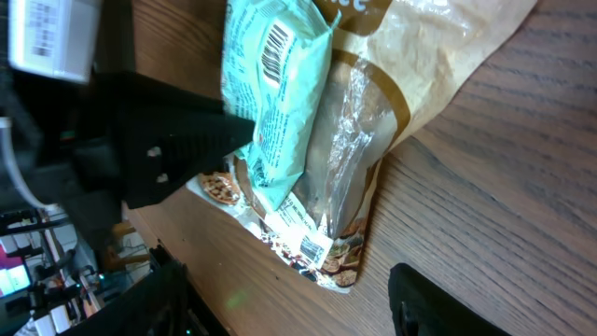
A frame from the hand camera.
<question>What depth would a depth sensor at the camera report for pixel (x=380, y=307)? (Unit: centimetres)</question>
<answer>20.4</answer>
<question>If you measured from the camera, would pixel (x=215, y=314) or pixel (x=526, y=14) be closer?</question>
<answer>pixel (x=526, y=14)</answer>
<question>I need to know if pixel (x=442, y=230) is closer than 6.5 cm to the camera. Write 1 for yes and 0 for no.</question>
<answer>0</answer>
